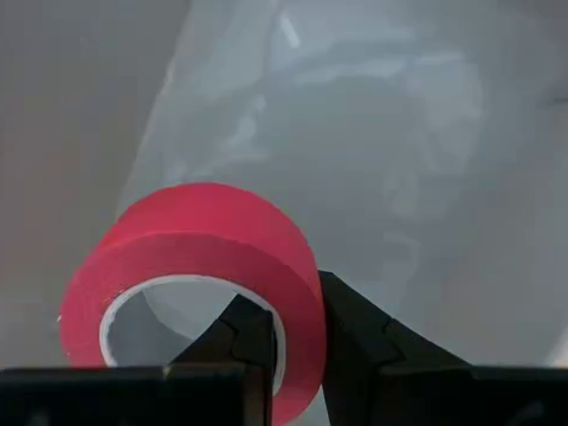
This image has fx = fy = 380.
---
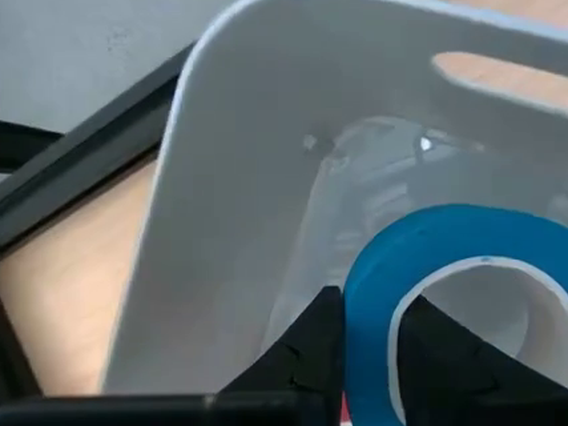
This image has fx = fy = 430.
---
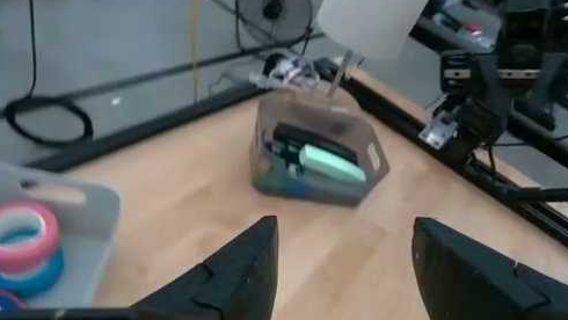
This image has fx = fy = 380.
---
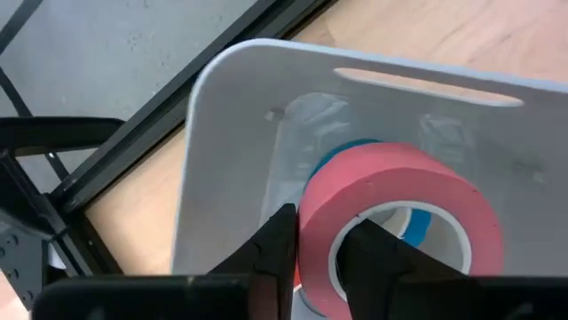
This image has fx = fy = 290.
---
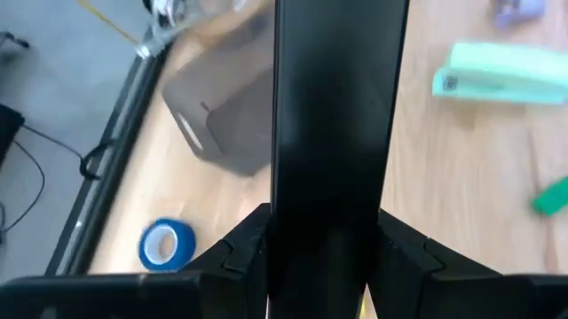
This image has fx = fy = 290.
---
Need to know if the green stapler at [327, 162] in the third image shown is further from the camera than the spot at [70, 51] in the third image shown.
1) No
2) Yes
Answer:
1
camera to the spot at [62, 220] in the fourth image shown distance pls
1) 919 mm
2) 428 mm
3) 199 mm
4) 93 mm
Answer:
3
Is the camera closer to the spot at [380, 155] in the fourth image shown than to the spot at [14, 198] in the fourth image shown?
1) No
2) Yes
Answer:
2
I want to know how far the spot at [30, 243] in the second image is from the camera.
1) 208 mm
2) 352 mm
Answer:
1
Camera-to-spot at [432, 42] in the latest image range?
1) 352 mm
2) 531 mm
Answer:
1
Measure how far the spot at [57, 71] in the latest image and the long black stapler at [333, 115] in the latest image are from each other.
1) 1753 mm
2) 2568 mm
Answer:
2
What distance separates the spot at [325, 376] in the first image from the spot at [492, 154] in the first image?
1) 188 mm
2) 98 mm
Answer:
2
